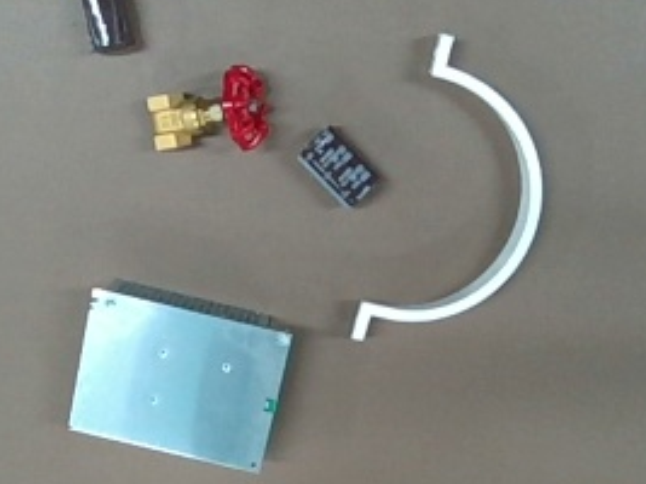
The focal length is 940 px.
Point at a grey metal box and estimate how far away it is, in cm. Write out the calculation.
Pixel: (180, 373)
Edges: (83, 352), (276, 397)
Size in the image = √((276 − 83)² + (397 − 352)²) = 198 px
Real size ≈ 12.8 cm
Depth = focal length × real size / size in the image = 940 × 12.8 / 198 = 60.8 cm
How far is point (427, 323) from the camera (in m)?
0.62
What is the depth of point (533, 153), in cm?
57.5
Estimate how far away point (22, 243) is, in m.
0.63
